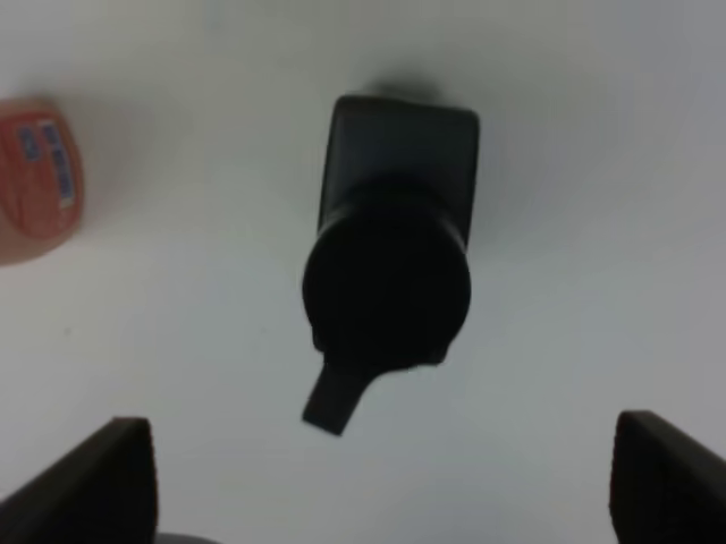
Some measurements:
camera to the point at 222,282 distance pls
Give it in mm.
270 mm.
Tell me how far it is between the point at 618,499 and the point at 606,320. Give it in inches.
6.6 in.
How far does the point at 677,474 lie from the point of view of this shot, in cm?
9.6 cm.
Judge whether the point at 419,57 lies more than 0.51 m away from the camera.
No.
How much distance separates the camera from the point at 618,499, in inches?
4.6 in.
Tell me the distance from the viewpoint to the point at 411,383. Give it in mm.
282 mm.
